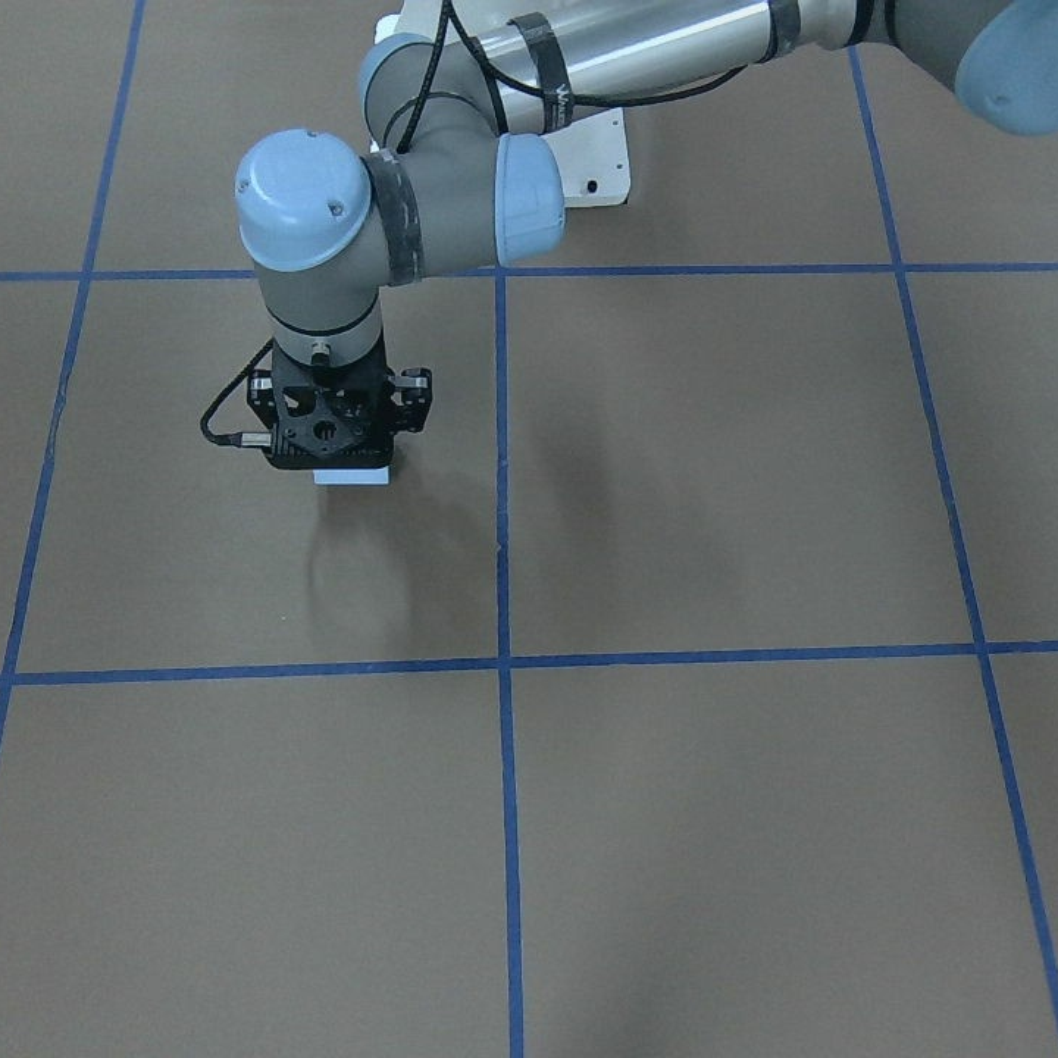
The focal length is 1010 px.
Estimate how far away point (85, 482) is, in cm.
88.3
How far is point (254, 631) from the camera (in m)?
0.842
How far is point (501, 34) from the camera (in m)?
0.702
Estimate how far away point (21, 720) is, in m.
0.796
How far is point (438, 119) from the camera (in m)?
0.647
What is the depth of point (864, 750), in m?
0.818
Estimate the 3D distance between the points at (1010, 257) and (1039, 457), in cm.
23.0
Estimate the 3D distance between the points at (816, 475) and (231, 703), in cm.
54.0
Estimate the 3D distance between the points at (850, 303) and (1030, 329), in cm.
18.0
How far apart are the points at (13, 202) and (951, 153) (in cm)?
96.7
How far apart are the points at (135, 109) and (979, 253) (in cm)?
88.7
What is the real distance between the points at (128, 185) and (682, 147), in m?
0.568
